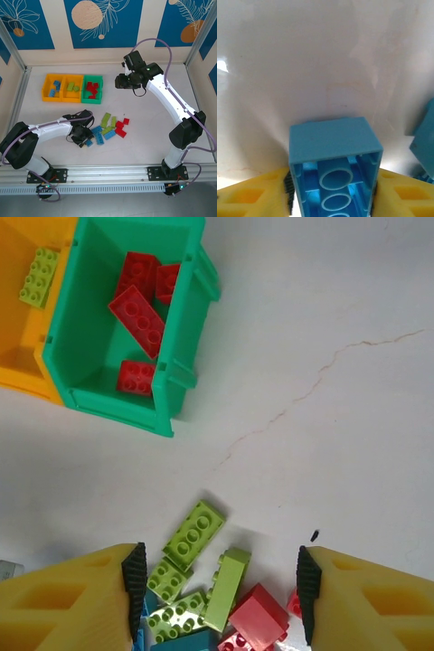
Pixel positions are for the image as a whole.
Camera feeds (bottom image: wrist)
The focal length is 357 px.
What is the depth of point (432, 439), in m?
0.293
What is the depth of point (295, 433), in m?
0.324
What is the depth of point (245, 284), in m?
0.347
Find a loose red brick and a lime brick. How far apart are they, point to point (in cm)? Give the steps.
Loose red brick: pixel (257, 615), depth: about 29.4 cm
Lime brick: pixel (38, 276), depth: about 39.0 cm
Gap in the image plane: about 40.0 cm
Depth gap = 39.0 - 29.4 = 9.6 cm
Straight-line distance = sqrt(gap in the image plane^2 + depth gap^2) = sqrt(40.0^2 + 9.6^2) = 41.1 cm
